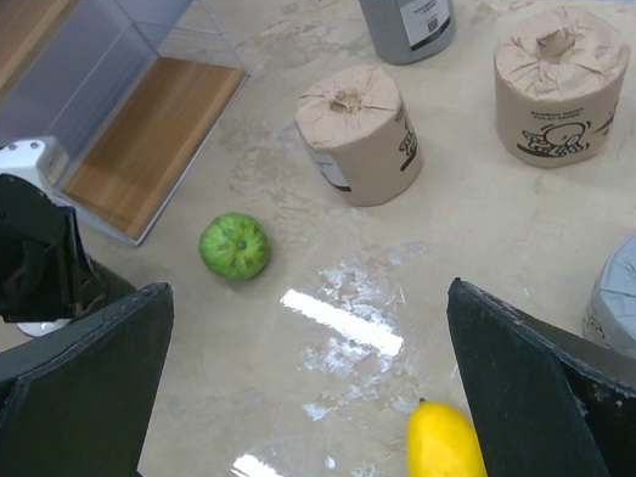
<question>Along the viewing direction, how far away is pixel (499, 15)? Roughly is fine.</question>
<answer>About 60 centimeters</answer>
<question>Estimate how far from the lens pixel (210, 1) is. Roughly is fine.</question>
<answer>About 82 centimeters</answer>
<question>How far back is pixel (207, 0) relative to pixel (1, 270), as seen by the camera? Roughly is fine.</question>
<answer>About 52 centimeters</answer>
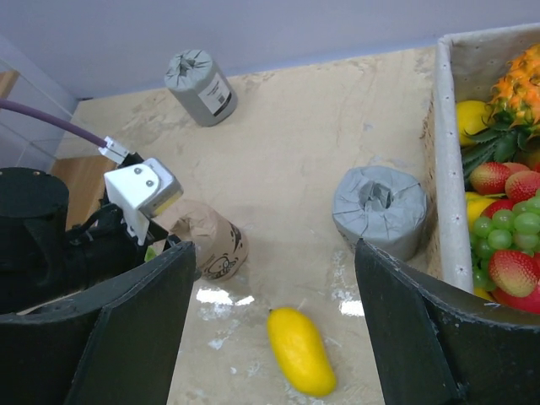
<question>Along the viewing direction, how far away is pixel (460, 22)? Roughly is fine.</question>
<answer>About 59 centimeters</answer>
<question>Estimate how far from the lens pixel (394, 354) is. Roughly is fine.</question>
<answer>About 10 centimeters</answer>
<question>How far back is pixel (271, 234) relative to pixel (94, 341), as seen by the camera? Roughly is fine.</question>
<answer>About 48 centimeters</answer>
